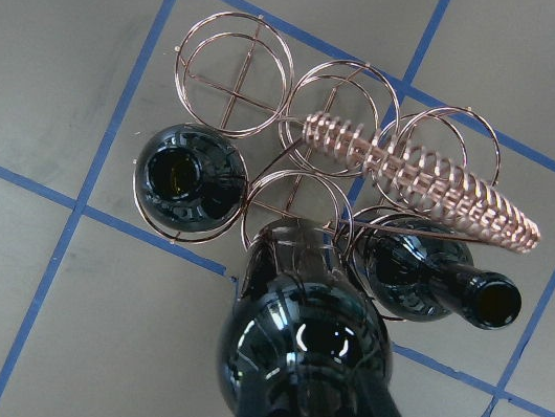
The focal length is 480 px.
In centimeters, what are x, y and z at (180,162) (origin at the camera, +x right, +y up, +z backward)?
(-4.4, 2.1, -22.2)

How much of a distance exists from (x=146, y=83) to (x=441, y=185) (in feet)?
1.199

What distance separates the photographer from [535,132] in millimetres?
489

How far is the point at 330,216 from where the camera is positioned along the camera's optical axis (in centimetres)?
48.4

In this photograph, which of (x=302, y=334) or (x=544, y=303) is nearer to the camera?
(x=302, y=334)

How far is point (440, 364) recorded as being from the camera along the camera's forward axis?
507mm

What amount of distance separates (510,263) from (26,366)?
19.84 inches

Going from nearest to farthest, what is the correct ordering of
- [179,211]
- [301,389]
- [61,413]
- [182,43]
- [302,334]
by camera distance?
1. [301,389]
2. [302,334]
3. [179,211]
4. [182,43]
5. [61,413]

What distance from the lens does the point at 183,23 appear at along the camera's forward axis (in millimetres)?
459

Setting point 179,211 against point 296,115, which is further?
point 296,115

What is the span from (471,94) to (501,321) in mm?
305

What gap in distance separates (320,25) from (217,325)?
0.311 metres

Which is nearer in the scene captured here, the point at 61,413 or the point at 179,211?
the point at 179,211

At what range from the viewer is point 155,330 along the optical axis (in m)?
0.485

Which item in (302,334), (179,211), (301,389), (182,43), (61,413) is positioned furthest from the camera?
(61,413)

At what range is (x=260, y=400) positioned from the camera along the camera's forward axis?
136 millimetres

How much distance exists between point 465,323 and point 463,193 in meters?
0.387

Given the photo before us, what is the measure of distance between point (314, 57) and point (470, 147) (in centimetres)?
18.0

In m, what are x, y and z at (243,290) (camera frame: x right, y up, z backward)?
(-0.016, -0.040, -0.233)

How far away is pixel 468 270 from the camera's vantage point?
0.861ft

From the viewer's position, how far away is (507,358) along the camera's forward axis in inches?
20.12

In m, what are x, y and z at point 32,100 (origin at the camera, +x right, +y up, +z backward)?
(-0.230, 0.102, -0.457)

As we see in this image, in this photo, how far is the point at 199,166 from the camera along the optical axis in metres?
0.223
